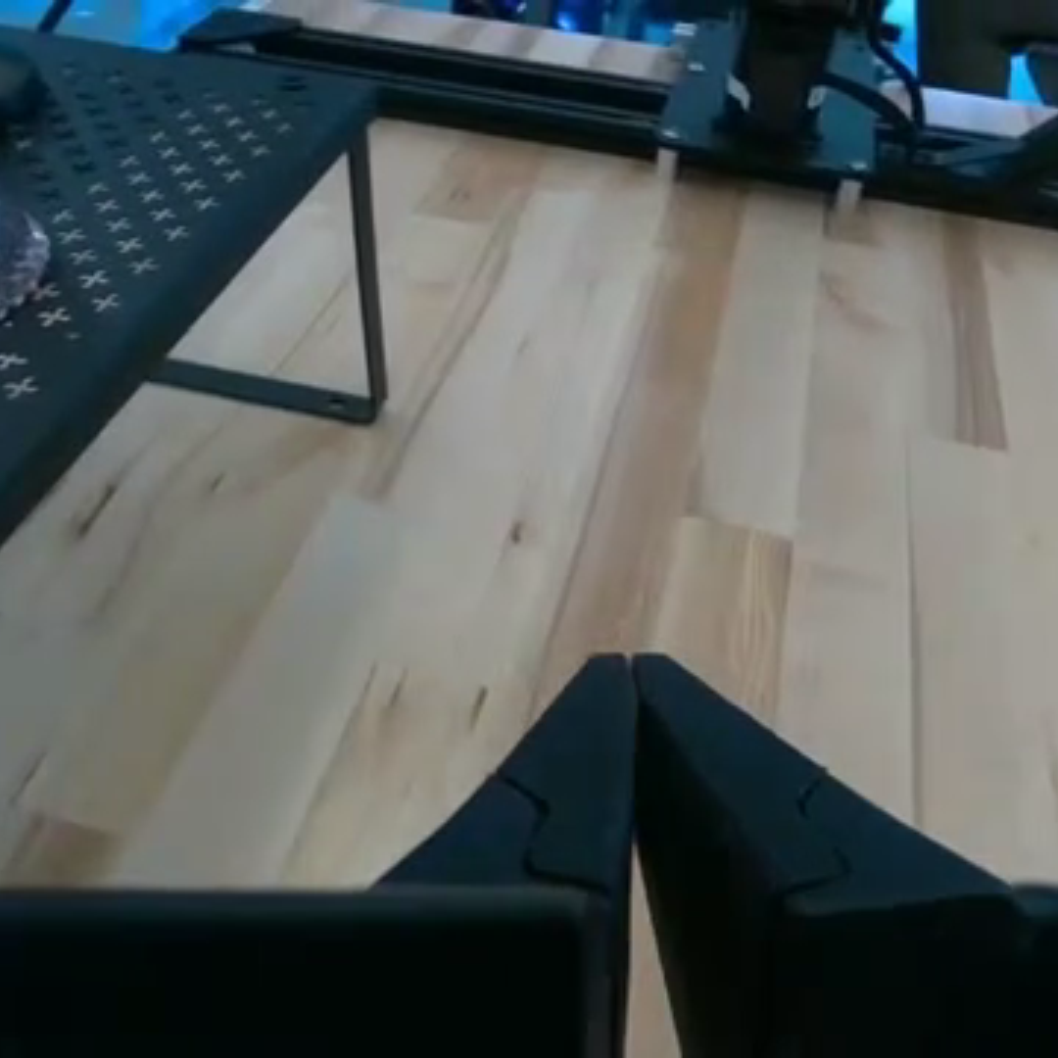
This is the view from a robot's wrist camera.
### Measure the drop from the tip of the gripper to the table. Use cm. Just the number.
17.9

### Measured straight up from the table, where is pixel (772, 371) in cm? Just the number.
0.0

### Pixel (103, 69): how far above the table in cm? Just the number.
14.3

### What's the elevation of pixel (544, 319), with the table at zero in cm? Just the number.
0.0

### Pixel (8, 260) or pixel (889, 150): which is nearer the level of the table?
pixel (889, 150)

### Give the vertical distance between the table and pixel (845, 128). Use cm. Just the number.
3.2

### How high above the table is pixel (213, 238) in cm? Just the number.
14.2

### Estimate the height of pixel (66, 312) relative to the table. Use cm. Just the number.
14.2

